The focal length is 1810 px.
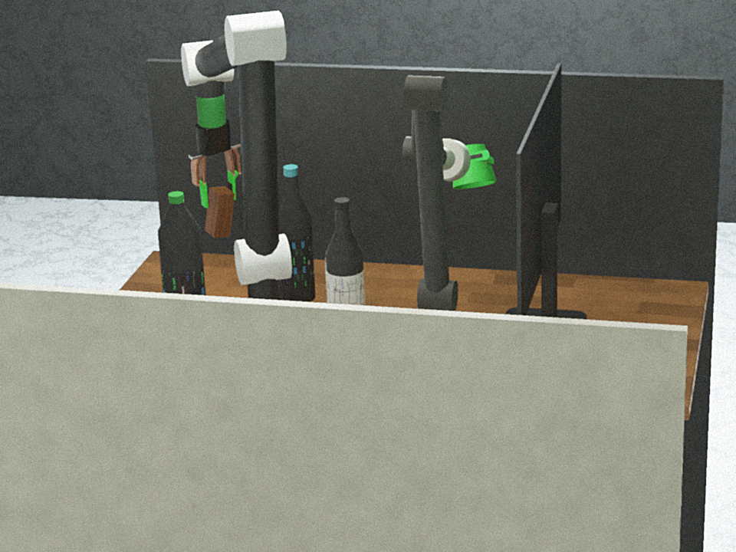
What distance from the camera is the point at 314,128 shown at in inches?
160.56

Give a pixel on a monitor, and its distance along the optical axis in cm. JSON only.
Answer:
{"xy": [540, 208], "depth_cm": 356.3}

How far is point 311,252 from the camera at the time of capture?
12.668 feet

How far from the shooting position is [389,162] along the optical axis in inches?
160.20

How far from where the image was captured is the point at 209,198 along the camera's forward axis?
13.444 feet

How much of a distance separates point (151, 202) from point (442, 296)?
3766 millimetres

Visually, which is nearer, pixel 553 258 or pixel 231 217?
pixel 553 258

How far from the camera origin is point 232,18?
10.963ft

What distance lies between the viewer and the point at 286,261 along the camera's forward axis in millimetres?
3597

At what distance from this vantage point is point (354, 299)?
3.659 meters

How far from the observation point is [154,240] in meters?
6.747

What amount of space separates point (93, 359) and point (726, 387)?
276.1 cm

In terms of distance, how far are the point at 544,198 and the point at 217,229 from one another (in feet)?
2.776

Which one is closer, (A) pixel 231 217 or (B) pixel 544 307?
(B) pixel 544 307

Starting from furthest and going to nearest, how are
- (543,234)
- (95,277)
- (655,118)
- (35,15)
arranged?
(35,15) > (95,277) > (655,118) > (543,234)

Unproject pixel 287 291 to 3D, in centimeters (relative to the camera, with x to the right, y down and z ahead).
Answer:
(-17.2, 3.4, 387.8)

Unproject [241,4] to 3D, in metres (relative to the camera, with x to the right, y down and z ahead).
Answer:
(-0.470, -1.009, 6.720)

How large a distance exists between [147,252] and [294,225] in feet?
9.525
